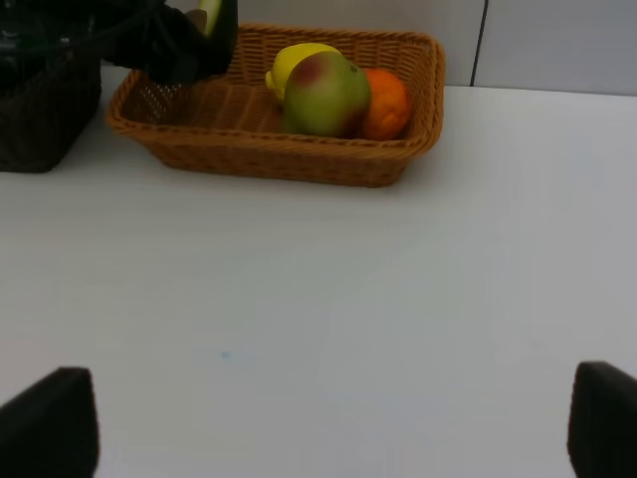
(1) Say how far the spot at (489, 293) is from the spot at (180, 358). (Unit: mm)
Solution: Going straight from the spot at (489, 293) to the spot at (180, 358) covers 245 millimeters.
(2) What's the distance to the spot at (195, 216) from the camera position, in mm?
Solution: From the viewpoint of this photo, the spot at (195, 216) is 550 millimeters away.
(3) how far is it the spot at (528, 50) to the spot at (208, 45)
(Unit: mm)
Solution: The spot at (208, 45) lies at a distance from the spot at (528, 50) of about 342 millimeters.
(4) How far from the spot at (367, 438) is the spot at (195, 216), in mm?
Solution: distance from the spot at (195, 216) to the spot at (367, 438) is roughly 256 millimeters
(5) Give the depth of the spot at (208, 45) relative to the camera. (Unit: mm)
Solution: Seen from the camera, the spot at (208, 45) lies at a depth of 502 millimeters.
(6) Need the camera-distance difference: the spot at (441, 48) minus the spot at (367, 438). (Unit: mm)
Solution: Relative to the spot at (367, 438), the spot at (441, 48) is further back by 201 millimeters.
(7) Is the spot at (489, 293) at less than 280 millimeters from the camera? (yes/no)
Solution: no
